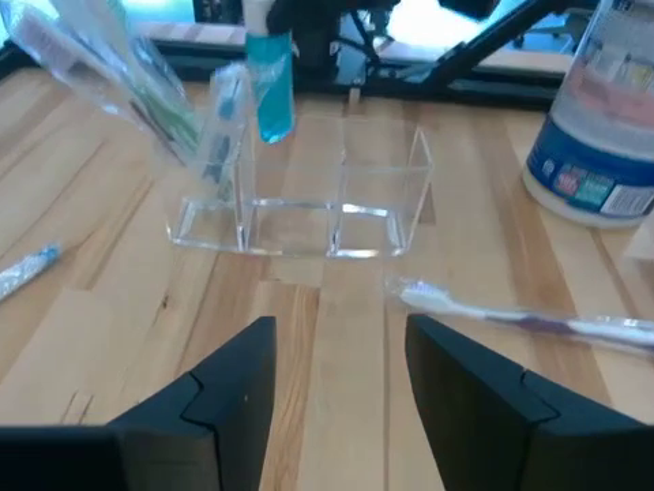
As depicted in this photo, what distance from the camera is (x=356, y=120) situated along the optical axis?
0.48m

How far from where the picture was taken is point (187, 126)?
0.28m

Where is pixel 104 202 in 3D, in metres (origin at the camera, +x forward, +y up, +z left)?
(0.355, 0.035, 0.185)

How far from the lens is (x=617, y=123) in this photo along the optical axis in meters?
0.31

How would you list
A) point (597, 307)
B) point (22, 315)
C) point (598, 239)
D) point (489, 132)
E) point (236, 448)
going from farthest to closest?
point (489, 132) > point (598, 239) > point (597, 307) > point (22, 315) > point (236, 448)

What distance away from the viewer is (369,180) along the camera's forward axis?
0.40m

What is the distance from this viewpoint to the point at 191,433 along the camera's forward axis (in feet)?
0.17

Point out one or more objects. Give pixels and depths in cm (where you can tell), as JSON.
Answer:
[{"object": "purple wrapped toothbrush", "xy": [545, 322], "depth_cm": 29.0}, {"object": "clear plastic holder", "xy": [335, 205]}]

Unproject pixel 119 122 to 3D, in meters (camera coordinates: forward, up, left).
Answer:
(0.444, 0.127, 0.215)

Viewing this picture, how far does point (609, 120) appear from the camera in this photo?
31.6 cm

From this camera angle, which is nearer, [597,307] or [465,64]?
[597,307]

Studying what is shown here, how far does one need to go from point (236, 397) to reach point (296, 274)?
252 mm

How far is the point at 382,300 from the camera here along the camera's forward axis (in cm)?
30.4

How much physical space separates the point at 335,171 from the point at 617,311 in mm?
244

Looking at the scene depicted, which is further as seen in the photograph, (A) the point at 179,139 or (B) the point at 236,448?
(A) the point at 179,139

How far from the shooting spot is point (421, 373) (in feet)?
0.31

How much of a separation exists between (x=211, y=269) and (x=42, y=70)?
0.41m

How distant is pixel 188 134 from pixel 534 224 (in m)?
0.28
